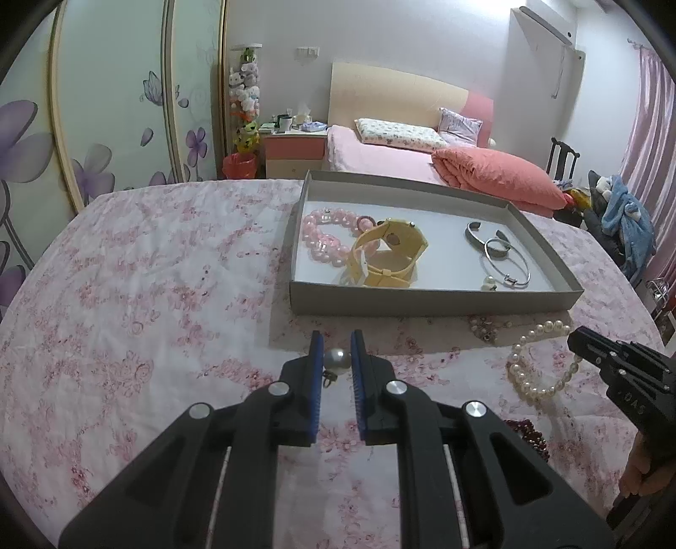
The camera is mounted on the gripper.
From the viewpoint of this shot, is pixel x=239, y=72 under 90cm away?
No
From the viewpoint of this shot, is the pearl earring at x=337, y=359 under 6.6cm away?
No
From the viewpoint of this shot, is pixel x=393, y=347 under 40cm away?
Yes
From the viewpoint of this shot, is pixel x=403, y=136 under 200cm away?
Yes
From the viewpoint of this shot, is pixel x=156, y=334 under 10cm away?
No
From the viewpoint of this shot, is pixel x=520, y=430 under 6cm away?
No
